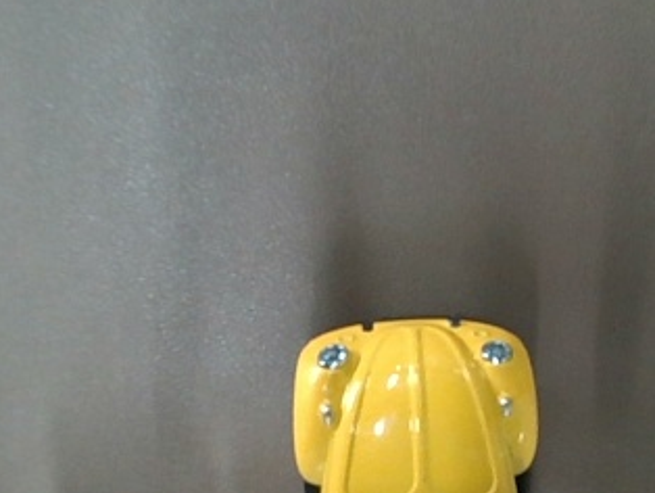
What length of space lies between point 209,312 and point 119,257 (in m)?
0.021

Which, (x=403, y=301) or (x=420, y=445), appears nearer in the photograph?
(x=420, y=445)

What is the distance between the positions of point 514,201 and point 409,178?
0.022 metres

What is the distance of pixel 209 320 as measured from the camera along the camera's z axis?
170 millimetres

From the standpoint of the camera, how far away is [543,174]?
16.4cm

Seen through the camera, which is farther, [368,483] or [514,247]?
[514,247]

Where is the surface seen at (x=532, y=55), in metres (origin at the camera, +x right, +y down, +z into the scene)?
(0.042, -0.038, 0.162)

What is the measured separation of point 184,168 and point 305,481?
0.067 meters

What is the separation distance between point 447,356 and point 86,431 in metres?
0.078

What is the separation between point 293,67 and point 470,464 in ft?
0.277

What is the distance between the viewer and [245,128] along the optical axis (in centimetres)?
16.7

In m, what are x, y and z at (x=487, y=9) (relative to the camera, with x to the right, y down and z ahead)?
(0.032, -0.047, 0.162)

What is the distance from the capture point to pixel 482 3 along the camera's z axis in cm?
16.2

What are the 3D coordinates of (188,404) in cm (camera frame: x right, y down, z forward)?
(-2.9, 3.3, 17.1)

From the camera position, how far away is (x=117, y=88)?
0.167 metres

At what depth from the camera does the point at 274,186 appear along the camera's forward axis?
0.548 ft

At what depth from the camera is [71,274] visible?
6.71 inches

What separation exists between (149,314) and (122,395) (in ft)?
0.060

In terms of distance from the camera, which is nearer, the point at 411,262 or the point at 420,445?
the point at 420,445

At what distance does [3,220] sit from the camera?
17.1 cm

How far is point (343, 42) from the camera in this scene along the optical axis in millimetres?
164
